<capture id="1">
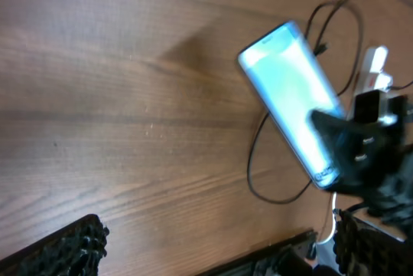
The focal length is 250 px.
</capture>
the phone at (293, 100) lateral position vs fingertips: 2.7 inches to the right
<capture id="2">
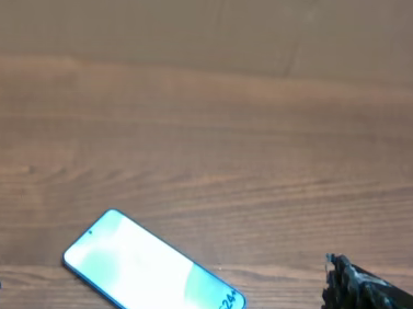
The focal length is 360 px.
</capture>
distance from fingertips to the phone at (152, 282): 9.2 inches
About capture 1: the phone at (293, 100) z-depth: 9.4 inches
